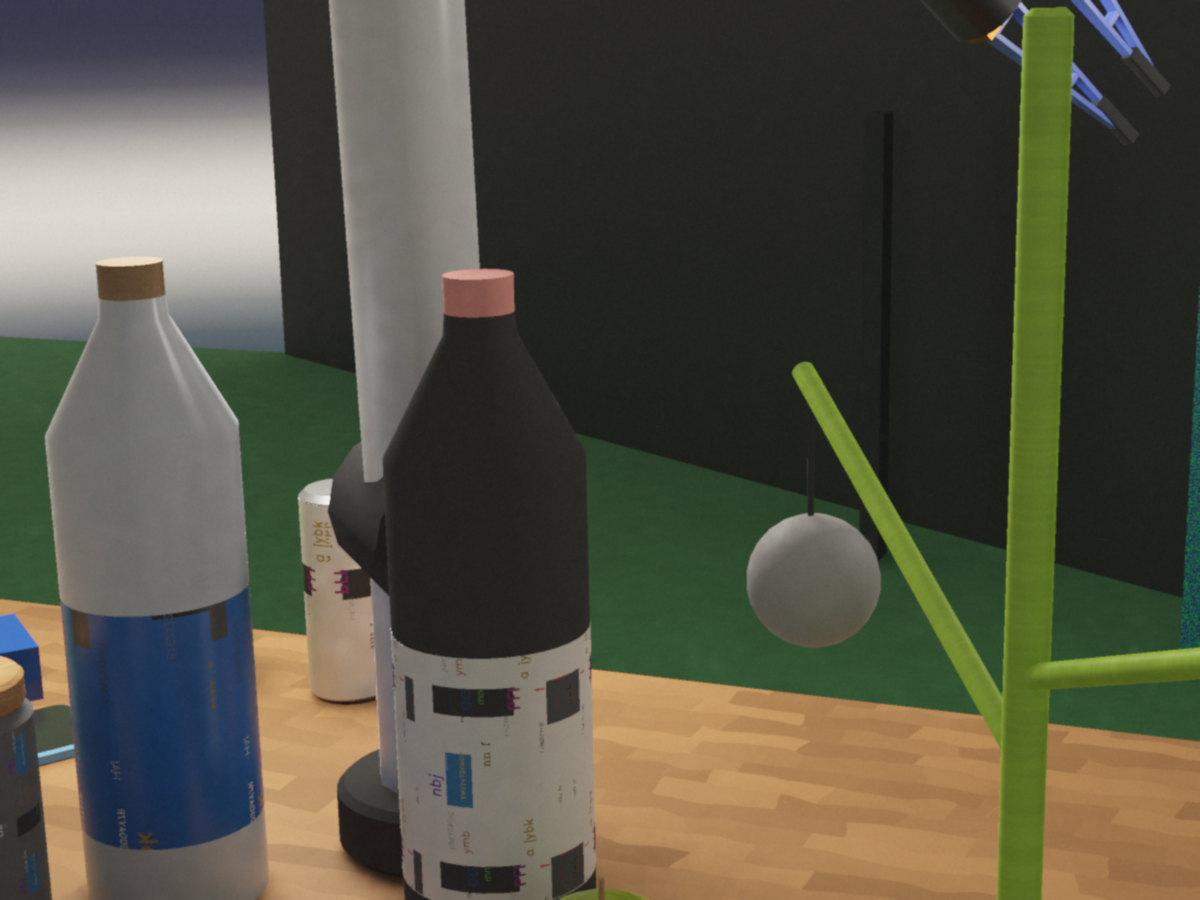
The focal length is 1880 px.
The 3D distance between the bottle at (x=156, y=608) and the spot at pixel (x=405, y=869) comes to 16.3 cm.
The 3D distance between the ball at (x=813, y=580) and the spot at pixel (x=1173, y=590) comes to 301.0 cm.
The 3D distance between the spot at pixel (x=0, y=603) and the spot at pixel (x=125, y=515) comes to 59.1 cm.
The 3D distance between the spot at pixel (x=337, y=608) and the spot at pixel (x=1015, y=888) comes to 67.4 cm.
